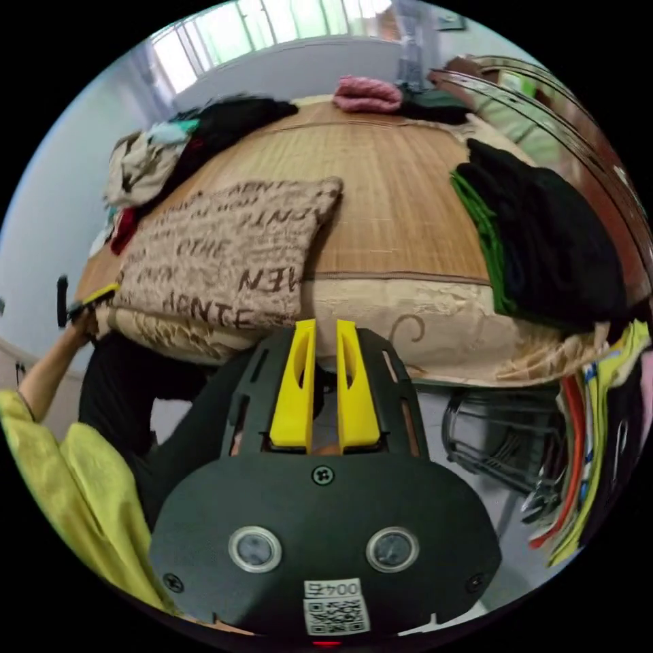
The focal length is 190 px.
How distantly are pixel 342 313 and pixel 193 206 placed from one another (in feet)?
1.417

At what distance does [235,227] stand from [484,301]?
35.6 centimetres

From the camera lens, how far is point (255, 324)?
7.72 inches

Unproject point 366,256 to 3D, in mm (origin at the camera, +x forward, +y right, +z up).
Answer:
(219, 50, 95)

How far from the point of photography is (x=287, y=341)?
0.099 metres

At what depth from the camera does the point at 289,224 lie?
215mm

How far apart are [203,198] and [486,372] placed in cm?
65.1

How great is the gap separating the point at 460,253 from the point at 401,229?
0.285 feet

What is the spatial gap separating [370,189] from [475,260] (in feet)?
0.668

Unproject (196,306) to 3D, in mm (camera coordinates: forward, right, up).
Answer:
(198, -157, 33)

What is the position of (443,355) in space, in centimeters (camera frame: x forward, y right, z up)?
(22.1, 15.4, -2.9)

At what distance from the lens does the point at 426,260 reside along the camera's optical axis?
0.680 feet

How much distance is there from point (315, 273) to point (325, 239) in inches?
2.24

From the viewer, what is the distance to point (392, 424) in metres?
0.063

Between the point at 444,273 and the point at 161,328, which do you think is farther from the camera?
the point at 161,328

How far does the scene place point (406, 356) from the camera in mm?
229

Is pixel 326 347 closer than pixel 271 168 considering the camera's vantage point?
Yes

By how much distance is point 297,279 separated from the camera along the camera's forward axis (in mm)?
187

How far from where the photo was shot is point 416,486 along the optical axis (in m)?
0.040

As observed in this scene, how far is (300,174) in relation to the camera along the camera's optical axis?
304mm

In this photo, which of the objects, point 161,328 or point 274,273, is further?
point 161,328
